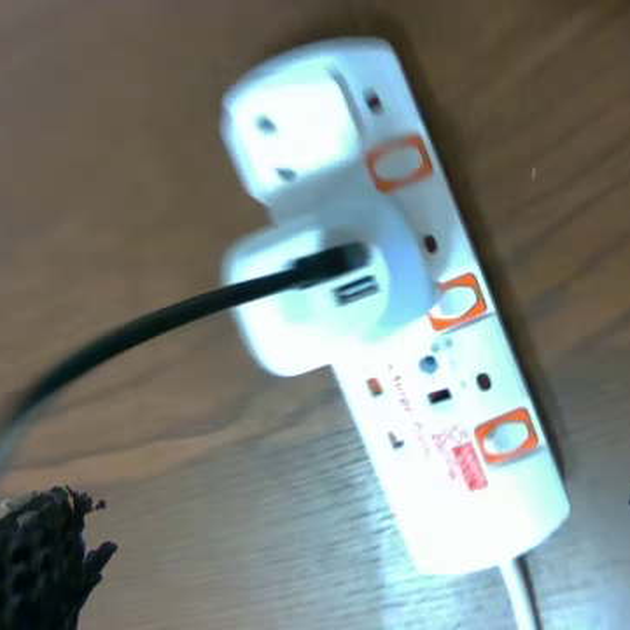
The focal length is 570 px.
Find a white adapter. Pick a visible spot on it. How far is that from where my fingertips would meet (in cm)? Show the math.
Where the fingertips would meet: at (341, 520), depth ≈ 9.5 cm
White adapter: at (326, 139), depth ≈ 19.9 cm
Ahead = object depth − fingertip depth = 19.9 − 9.5 = 10.4 cm
Right of the fingertips ≈ -0.6 cm
Down from the fingertips ≈ -9.6 cm
Total distance = √(ahead² + right² + down²) = √(10.4² + (-0.6)² + (-9.6)²) = 14.2 cm
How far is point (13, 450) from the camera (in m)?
0.310
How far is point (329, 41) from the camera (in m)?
0.222
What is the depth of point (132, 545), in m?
0.300
